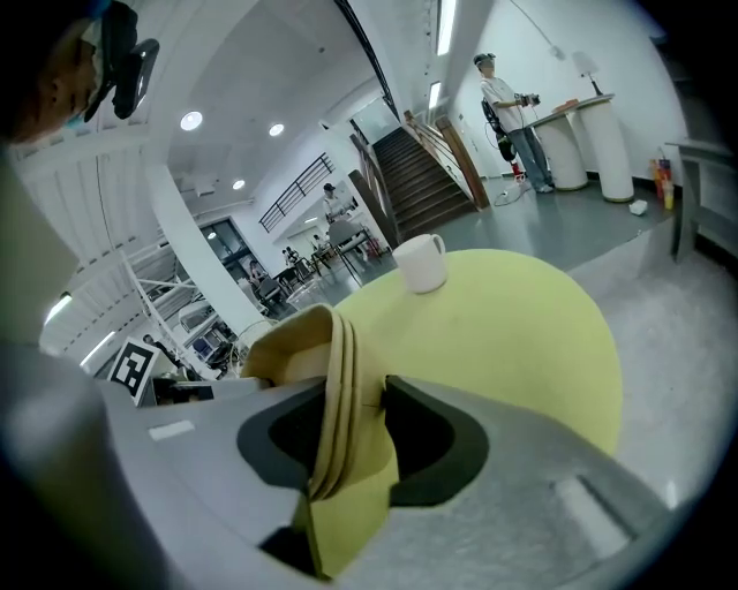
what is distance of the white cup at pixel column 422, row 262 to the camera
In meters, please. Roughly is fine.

About 0.3 m

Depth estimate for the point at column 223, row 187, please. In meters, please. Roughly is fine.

About 4.7 m

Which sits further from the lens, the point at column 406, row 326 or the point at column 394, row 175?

The point at column 394, row 175

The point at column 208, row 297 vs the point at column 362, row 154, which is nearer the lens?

The point at column 208, row 297

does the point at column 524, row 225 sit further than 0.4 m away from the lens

Yes

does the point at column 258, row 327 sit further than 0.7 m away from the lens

Yes

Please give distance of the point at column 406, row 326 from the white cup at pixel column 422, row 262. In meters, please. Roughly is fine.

About 0.1 m

